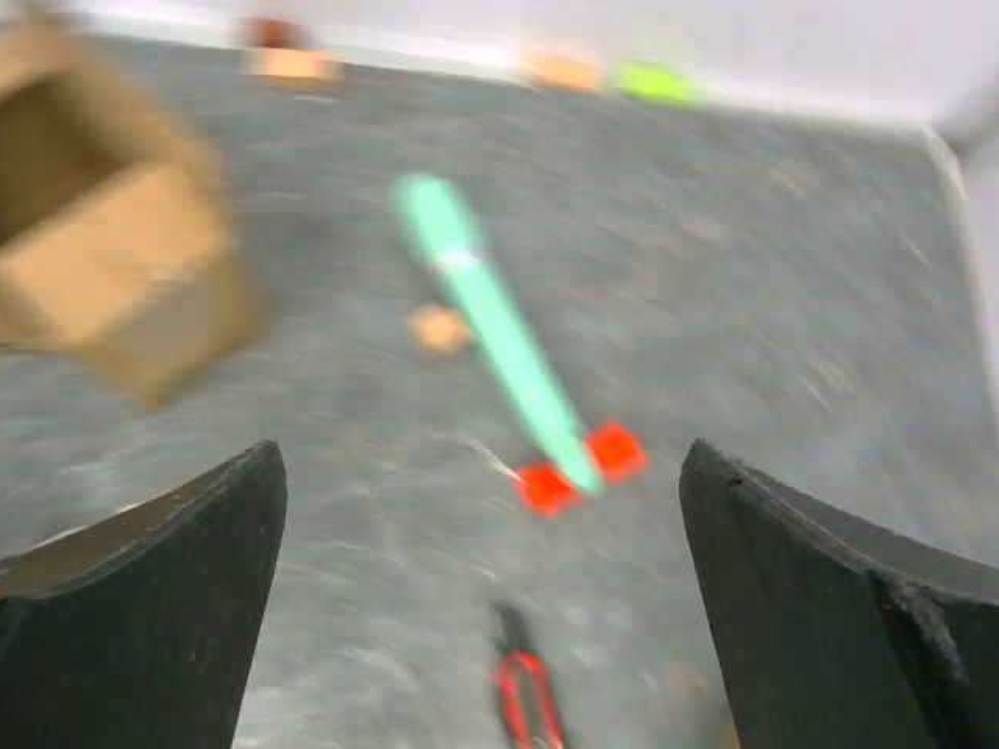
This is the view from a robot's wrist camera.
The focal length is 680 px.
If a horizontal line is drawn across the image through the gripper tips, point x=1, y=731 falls below it.
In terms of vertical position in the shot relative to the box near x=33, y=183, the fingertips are further down.
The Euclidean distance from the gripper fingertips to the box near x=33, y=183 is 16 in.
